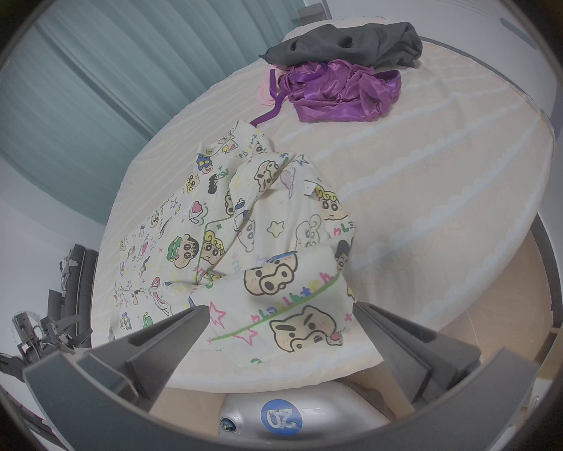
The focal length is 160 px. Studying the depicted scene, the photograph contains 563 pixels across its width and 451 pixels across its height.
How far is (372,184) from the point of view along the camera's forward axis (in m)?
0.173

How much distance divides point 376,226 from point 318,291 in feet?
0.312

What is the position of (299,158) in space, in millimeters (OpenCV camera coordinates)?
(24, -88, 201)

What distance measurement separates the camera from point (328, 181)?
0.650 feet

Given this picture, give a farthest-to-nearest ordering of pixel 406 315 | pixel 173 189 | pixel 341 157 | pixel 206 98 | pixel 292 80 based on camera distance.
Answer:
pixel 206 98, pixel 173 189, pixel 292 80, pixel 341 157, pixel 406 315

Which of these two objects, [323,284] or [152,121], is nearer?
[323,284]

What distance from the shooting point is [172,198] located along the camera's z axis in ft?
1.097

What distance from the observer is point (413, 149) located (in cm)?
16.7

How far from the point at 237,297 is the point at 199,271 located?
0.324 ft

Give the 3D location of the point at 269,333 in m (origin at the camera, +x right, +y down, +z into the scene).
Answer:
(-0.010, 0.093, 0.122)

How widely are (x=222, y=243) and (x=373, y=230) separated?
191 mm

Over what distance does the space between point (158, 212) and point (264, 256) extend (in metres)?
0.346

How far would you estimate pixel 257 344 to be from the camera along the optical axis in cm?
12.4

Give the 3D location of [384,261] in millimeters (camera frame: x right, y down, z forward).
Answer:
(101, 34, 139)

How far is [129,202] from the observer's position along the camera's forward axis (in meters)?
0.525

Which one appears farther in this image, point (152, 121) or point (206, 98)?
point (152, 121)

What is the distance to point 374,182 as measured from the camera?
0.174 meters

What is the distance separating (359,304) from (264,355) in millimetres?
102

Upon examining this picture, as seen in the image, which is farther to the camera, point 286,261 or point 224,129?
point 224,129

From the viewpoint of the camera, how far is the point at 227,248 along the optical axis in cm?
21.5

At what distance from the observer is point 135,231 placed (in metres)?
0.370

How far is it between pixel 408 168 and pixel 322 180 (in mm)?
112

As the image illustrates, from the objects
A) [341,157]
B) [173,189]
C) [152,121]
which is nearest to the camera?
[341,157]
